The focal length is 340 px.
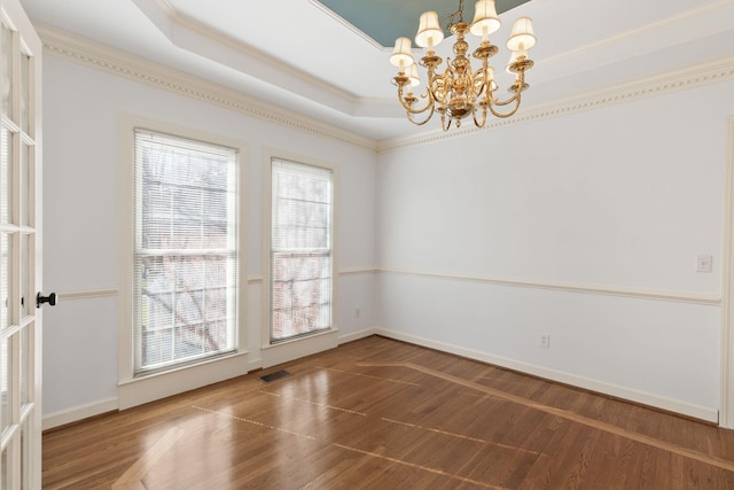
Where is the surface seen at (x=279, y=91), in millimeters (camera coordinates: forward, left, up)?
(3121, 795, 1392)

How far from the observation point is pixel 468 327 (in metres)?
3.88

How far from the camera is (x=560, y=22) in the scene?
7.69 ft

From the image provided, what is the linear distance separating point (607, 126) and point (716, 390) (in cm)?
219

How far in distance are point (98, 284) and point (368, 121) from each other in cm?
293

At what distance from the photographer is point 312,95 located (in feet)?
10.9

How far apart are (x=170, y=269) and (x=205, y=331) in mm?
647

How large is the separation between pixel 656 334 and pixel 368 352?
2684mm

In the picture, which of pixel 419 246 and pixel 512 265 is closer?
pixel 512 265

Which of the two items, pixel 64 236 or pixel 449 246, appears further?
pixel 449 246

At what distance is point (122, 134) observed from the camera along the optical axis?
2.55m

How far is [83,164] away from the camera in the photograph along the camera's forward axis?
7.93 feet

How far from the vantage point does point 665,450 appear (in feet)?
7.24

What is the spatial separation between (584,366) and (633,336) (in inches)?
19.0

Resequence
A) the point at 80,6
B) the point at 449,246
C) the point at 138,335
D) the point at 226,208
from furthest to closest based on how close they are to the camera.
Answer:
1. the point at 449,246
2. the point at 226,208
3. the point at 138,335
4. the point at 80,6

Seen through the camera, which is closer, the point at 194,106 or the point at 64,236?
the point at 64,236

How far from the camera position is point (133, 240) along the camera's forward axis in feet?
8.66

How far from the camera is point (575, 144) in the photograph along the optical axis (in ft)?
10.3

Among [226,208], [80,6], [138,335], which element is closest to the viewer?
[80,6]

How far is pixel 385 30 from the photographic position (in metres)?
2.50

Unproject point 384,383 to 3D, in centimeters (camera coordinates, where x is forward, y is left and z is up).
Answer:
(319, -16, -129)

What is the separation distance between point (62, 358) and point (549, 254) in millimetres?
4003

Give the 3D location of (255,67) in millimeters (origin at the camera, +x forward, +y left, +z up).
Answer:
(2863, 929, 1477)
